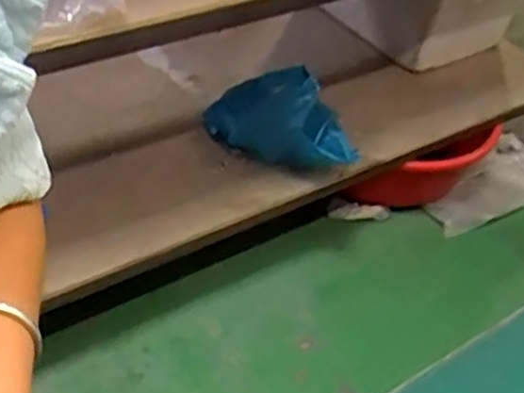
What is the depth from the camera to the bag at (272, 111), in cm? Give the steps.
Opposite edges: (203, 123), (340, 124)
Physical size parallel to the image plane ≈ 23.8 cm
Size in the image = √((340 - 203)² + (124 - 123)²) = 137 px
Focal length ≈ 710 px
Distance = focal length × physical size / size in the image = 710 × 23.8 / 137 = 123.3 cm
